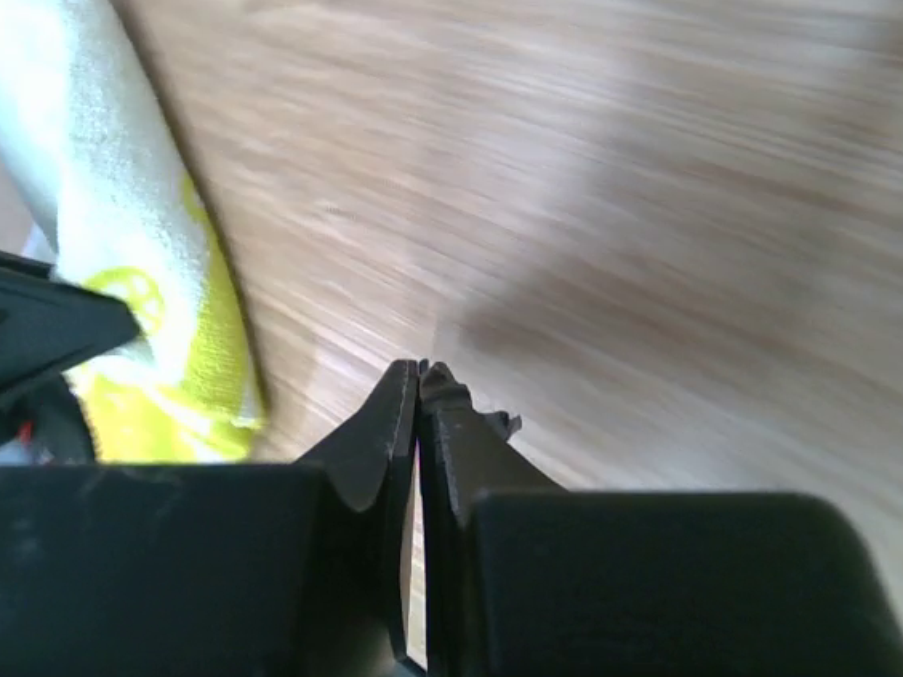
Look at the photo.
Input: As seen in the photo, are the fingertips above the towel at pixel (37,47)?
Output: no
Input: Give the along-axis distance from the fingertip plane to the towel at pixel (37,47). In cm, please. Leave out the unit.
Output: 8.6
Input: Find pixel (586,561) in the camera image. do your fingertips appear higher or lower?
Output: higher
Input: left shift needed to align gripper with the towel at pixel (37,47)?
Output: yes
